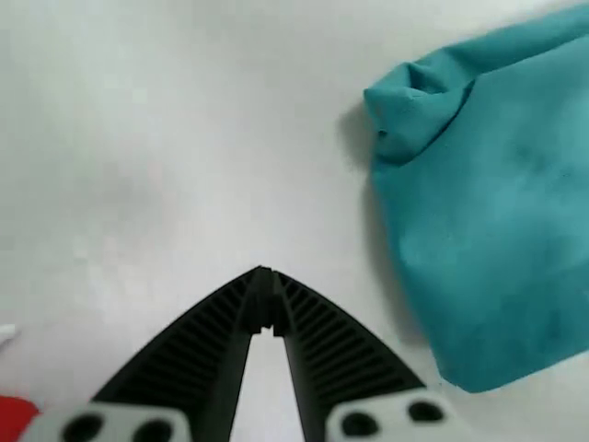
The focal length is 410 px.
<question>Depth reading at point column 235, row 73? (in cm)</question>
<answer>~20.1 centimeters</answer>
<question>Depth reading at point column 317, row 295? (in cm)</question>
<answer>~11.5 centimeters</answer>
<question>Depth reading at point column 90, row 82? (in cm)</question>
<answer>~20.7 centimeters</answer>
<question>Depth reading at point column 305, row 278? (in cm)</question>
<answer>~21.0 centimeters</answer>
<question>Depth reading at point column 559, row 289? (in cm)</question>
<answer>~19.3 centimeters</answer>
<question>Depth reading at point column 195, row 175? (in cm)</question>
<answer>~20.8 centimeters</answer>
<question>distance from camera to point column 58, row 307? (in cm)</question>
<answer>~22.2 centimeters</answer>
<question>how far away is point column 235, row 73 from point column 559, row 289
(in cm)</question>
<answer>~18.3 centimeters</answer>
